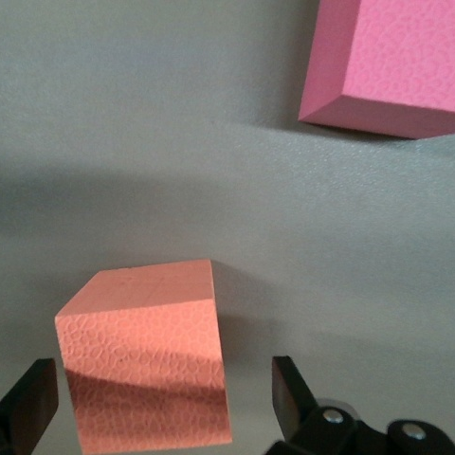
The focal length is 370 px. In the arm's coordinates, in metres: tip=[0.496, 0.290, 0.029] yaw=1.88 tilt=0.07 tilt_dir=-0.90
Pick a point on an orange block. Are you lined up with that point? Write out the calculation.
Orange block: pixel (146, 369)
Spot straight below the gripper: (165, 362)
Error right in the image ≈ -0.002 m
Error up in the image ≈ 0.015 m
Image right, in the arm's axes = (cos(yaw), sin(yaw)) = (cos(1.88), sin(1.88)) = (-0.304, 0.953)
Image up, in the arm's axes = (-sin(yaw), cos(yaw)) = (-0.953, -0.304)
Move = error right × image right + error up × image up = -0.002 × (-0.304, 0.953) + 0.015 × (-0.953, -0.304) = (-0.014, -0.006) m
New position = tip + move = (0.496, 0.290) + (-0.014, -0.006) = (0.482, 0.284) m
Distance to move = √((-0.014)² + (-0.006)²) = 0.015 m
Lined up (within 0.02 m)? 0.015 < 0.02, so yes
